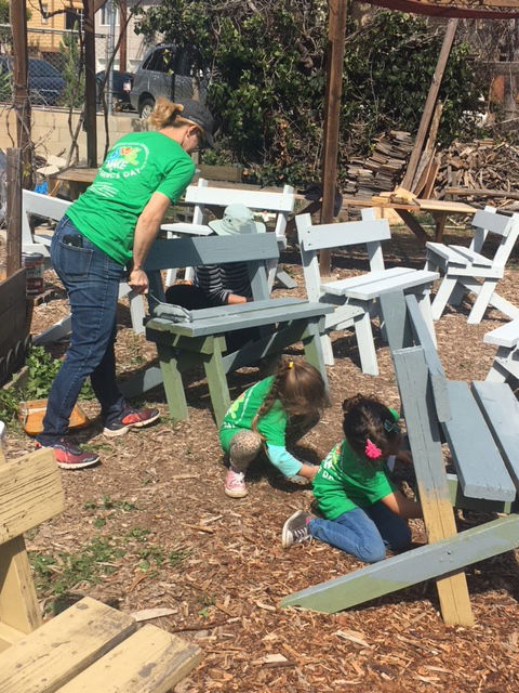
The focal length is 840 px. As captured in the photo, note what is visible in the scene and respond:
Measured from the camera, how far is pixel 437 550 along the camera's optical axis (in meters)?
3.13

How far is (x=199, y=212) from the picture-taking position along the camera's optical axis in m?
8.70

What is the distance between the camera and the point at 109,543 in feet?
12.0

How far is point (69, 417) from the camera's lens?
4.50 meters

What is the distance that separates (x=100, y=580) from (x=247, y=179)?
1124cm

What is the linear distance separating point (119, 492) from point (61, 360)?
6.42 ft

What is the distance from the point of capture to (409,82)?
13.6 metres

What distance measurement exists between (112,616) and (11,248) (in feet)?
12.8

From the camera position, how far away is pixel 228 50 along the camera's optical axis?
43.9 ft

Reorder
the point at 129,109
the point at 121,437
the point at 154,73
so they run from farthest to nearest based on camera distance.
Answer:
1. the point at 129,109
2. the point at 154,73
3. the point at 121,437

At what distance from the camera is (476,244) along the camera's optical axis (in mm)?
8594

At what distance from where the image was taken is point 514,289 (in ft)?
30.3

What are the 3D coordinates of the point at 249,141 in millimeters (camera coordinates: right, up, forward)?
(-169, 3373, 13875)

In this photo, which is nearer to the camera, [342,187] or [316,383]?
[316,383]

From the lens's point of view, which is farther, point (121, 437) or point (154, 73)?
point (154, 73)

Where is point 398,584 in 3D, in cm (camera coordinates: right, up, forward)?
(52, -89, 317)

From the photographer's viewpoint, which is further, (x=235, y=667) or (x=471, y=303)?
(x=471, y=303)

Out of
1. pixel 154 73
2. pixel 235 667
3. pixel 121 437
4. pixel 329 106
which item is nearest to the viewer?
pixel 235 667

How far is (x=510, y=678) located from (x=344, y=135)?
11.6 meters

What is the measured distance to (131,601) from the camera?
10.6 ft

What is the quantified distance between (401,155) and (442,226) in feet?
13.0

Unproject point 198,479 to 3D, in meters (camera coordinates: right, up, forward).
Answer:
(-0.31, -0.68, 4.34)

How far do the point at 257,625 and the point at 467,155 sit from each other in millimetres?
12207
